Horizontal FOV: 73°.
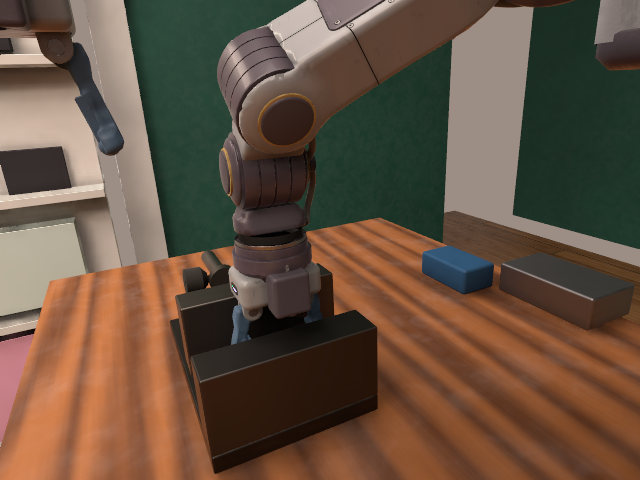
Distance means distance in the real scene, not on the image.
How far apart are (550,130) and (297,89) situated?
3653mm

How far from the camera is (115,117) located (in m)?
1.52

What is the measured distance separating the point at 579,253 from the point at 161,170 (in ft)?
8.86

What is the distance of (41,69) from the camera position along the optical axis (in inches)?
47.84

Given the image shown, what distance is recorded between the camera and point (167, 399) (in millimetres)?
446

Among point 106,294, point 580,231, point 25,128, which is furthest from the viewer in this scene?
point 580,231

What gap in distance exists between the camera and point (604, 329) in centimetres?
53.1

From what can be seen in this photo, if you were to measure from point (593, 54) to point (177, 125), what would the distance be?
9.461 ft

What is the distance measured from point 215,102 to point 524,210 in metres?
2.97

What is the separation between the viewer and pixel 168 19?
5.120 feet

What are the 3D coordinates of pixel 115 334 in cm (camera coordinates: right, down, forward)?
(-27.5, 12.7, 57.7)

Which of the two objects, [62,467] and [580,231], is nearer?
[62,467]

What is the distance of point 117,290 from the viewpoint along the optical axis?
2.335 ft

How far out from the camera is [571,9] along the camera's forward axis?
9.962 feet

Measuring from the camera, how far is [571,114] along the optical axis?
10.416 ft

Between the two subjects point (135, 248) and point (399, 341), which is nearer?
point (399, 341)

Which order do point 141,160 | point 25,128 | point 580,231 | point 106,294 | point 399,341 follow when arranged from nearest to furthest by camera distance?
point 399,341 → point 106,294 → point 25,128 → point 141,160 → point 580,231

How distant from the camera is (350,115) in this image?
6.508ft

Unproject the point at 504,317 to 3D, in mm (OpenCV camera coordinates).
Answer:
(245, 103, 570)

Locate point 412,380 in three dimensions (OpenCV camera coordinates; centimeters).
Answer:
(9.8, 14.9, 45.6)

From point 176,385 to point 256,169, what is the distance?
0.913ft

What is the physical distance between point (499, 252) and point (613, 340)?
264.5 centimetres

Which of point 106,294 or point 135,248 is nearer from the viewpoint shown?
point 106,294
